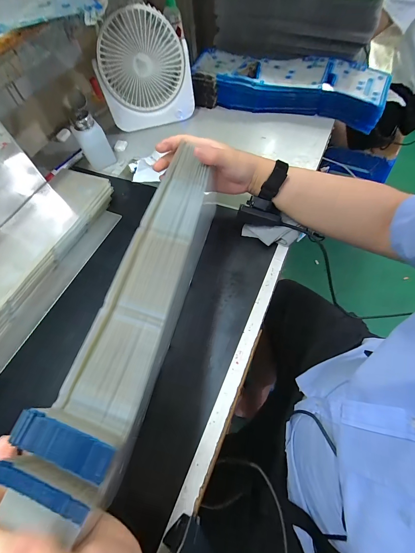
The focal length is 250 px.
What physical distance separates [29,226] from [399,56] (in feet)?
3.934

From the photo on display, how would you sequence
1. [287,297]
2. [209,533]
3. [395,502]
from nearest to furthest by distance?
[395,502] → [209,533] → [287,297]

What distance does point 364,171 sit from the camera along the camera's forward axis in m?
1.160

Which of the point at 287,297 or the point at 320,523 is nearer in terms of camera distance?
the point at 320,523

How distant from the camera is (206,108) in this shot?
64.3 cm

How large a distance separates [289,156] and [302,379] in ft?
1.506

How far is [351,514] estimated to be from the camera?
253mm

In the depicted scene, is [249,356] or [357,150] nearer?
[249,356]

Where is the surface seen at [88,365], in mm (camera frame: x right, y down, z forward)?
(-109, 82, 228)

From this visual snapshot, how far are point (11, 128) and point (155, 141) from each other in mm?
322

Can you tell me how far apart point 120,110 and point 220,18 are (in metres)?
0.330

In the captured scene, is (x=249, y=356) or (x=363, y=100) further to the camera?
(x=363, y=100)

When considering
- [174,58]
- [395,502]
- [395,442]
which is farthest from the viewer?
[174,58]

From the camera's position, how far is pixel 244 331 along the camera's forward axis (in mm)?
354

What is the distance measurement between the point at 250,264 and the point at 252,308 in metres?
0.077

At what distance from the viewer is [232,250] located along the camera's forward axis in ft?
1.392

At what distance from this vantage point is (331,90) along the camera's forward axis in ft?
1.835

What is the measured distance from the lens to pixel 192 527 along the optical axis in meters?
0.249

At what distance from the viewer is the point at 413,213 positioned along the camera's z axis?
12.80 inches

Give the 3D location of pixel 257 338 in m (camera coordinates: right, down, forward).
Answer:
(0.070, 0.087, 0.350)

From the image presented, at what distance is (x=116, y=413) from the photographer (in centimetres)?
20.6

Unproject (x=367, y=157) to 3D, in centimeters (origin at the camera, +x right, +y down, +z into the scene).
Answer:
(72.1, -53.6, 111.9)

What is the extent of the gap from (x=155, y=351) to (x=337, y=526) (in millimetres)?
358
